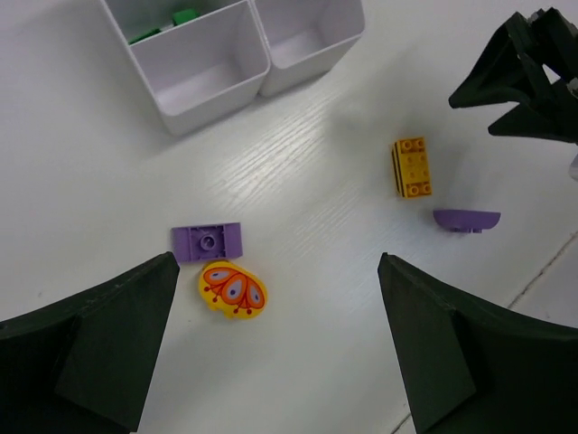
<question>Rotate this image 180 degrees: would the purple lego near x=215, y=241 then appear lower than the yellow lego near x=408, y=153?</question>
<answer>No.</answer>
<question>Which side of the photo, bottom or top, should a crop start from so that the purple lego near x=215, y=241 disappears before the yellow lego near x=408, y=153?</question>
<answer>Bottom.</answer>
<question>To get the yellow lego near x=408, y=153 more centred, should the arm rotate the camera a bit left?</question>
<answer>No.</answer>
<question>Taking x as the pixel column, increasing rightward, which object would argmin over x return: the yellow lego near x=408, y=153 or the purple lego near x=215, y=241?</question>
<answer>The purple lego.</answer>
